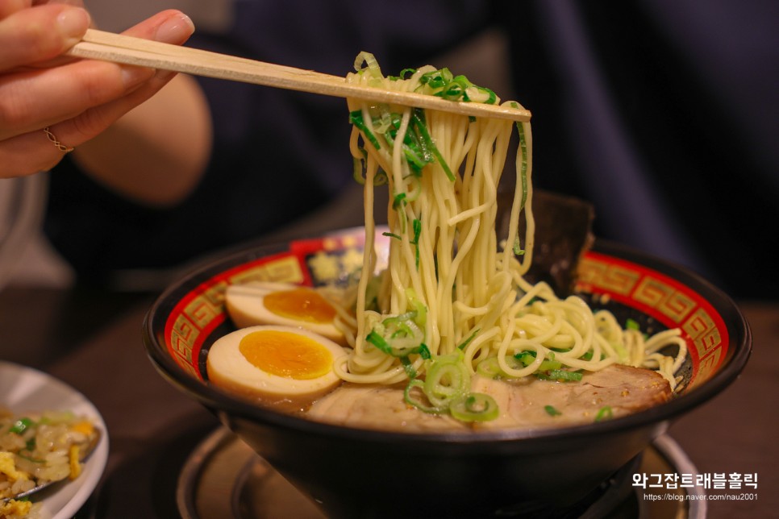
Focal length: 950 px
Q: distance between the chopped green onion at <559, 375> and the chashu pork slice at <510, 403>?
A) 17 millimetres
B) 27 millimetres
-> B) 27 millimetres
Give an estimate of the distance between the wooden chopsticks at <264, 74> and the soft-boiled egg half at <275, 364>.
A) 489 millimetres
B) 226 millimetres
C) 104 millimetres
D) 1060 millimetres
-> C) 104 millimetres
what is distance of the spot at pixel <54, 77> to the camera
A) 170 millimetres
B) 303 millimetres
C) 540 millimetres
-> B) 303 millimetres
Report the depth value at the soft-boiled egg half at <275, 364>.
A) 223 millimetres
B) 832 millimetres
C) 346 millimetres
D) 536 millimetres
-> C) 346 millimetres
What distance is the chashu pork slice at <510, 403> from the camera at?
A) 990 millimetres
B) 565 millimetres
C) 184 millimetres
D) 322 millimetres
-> D) 322 millimetres
